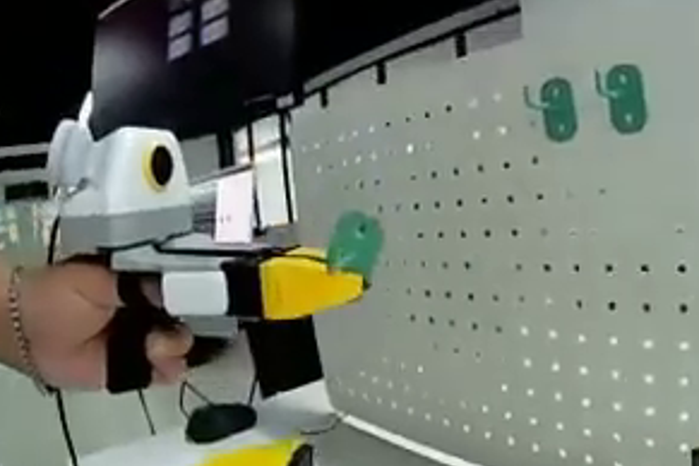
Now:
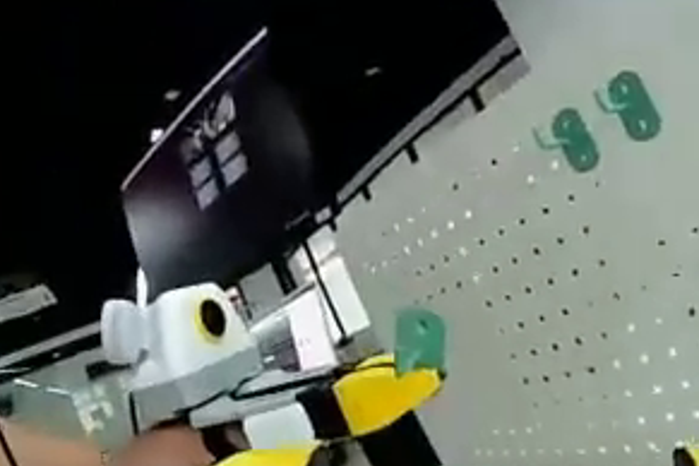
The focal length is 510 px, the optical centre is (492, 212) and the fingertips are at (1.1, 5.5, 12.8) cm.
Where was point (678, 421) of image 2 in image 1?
[565, 403]
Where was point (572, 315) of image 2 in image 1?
[498, 272]
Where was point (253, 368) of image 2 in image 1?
[183, 226]
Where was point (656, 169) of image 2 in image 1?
[628, 162]
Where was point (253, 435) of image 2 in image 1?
[169, 293]
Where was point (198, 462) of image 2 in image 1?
[104, 307]
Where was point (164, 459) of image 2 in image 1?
[73, 295]
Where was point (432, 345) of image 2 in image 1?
[367, 252]
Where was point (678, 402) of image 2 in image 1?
[571, 386]
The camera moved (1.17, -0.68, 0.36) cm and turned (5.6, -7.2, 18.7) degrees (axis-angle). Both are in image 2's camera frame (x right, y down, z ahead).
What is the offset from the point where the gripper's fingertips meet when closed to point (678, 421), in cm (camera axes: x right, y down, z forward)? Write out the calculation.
Same point in image 1: (565, 403)
Lens distortion: too large to triangulate
Depth ≈ 34.0 cm
Right of the camera ≈ 13.9 cm
Down from the camera ≈ 15.6 cm
Offset = (right, down, depth) - fingertips = (13.9, 15.6, 34.0) - (1.1, 5.5, 12.8) = (12.8, 10.1, 21.2) cm
Would closing now pinch that exact spot? no
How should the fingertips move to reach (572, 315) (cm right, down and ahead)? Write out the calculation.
Same point in image 1: (498, 272)
Lens distortion: too large to triangulate
Depth ≈ 38.4 cm
Right of the camera ≈ 6.2 cm
Down from the camera ≈ 7.9 cm
Offset = (right, down, depth) - fingertips = (6.2, 7.9, 38.4) - (1.1, 5.5, 12.8) = (5.1, 2.4, 25.6) cm
Would closing now pinch that exact spot? no
